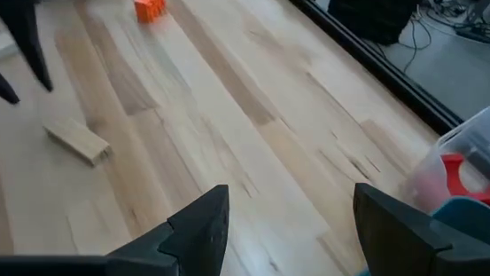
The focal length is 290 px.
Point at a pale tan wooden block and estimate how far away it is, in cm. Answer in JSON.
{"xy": [70, 133], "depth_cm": 31.6}
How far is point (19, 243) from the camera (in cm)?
25.3
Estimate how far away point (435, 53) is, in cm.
221.6
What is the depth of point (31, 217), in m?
0.27
